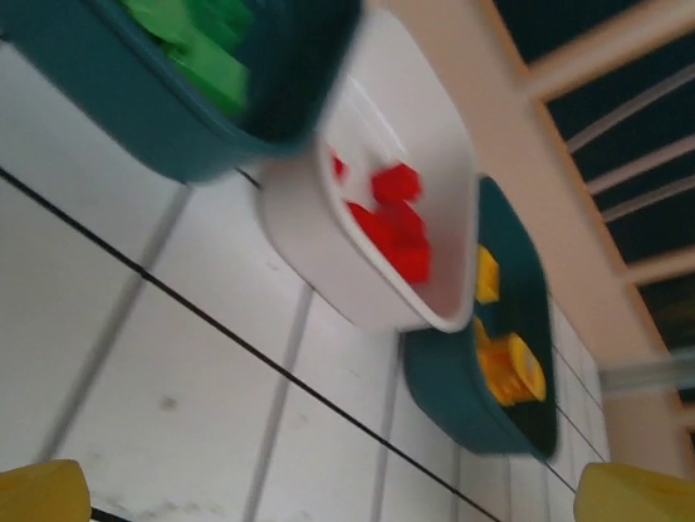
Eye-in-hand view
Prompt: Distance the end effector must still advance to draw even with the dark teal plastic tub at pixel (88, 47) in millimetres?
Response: 144

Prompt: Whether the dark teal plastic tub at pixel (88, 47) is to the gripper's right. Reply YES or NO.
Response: NO

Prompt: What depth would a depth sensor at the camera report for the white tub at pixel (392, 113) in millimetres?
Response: 448

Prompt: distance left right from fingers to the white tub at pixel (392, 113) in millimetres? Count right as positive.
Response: +58

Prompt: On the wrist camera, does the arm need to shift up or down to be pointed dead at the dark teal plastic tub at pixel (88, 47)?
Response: up

